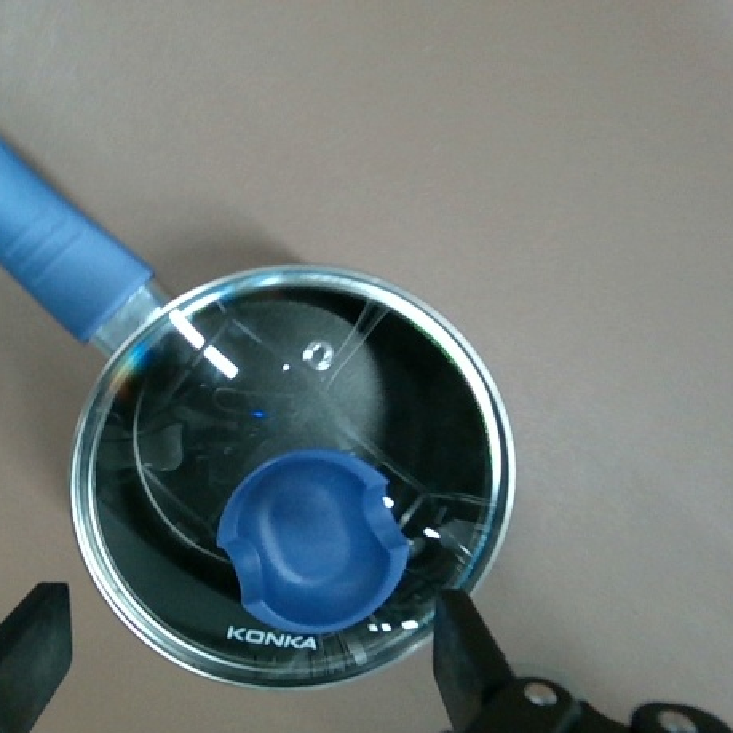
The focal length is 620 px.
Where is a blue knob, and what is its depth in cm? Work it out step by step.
Pixel: (313, 534)
Edges: (279, 457), (350, 626)
Apparent size = sqrt((350 - 279)**2 + (626 - 457)**2) = 183 px
True size ~ 5.7 cm
Distance = focal length * true size / apparent size = 620 * 5.7 / 183 = 19.3 cm
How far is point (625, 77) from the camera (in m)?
0.305
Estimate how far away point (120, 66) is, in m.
0.281
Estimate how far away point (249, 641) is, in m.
0.256
